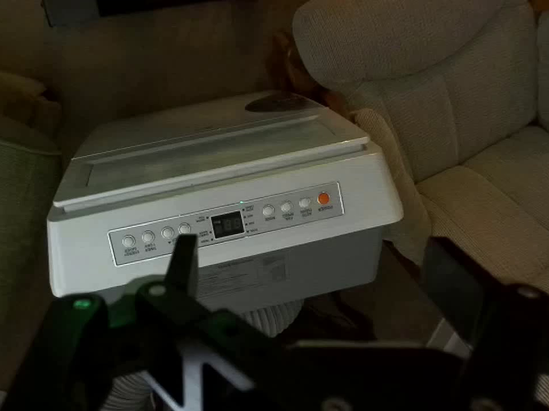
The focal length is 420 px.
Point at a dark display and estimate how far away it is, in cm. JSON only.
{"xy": [227, 221], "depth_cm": 55.7}
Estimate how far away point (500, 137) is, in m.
1.04
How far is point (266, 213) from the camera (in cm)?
56.1
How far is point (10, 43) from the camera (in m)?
1.19
